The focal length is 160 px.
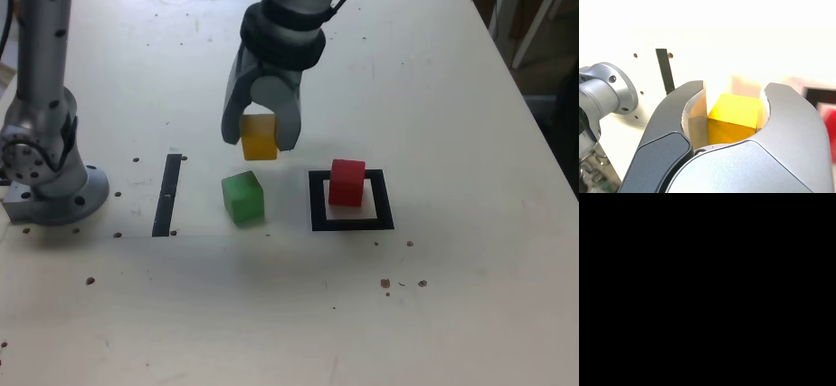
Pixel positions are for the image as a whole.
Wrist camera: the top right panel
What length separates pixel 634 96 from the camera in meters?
0.277

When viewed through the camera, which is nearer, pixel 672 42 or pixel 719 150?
pixel 719 150

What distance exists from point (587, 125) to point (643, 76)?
0.110m

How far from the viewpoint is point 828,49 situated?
0.483 feet

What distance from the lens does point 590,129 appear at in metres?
0.235

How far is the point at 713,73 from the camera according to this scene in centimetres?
20.5

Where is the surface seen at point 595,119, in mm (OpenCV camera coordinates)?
(-170, 35, 238)

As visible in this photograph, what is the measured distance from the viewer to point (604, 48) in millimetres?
256

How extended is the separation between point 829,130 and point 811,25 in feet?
0.349

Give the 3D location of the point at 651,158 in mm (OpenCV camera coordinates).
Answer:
(-23, 25, 65)

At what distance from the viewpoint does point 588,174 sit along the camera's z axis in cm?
255.6

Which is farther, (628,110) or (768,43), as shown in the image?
(628,110)

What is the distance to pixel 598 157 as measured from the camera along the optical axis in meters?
2.210

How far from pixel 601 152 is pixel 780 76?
2.652 meters

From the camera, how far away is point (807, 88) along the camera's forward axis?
0.561 feet

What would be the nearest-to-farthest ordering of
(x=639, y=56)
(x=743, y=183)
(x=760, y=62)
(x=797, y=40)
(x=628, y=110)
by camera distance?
(x=743, y=183) → (x=797, y=40) → (x=760, y=62) → (x=639, y=56) → (x=628, y=110)

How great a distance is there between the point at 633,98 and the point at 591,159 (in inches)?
112.81
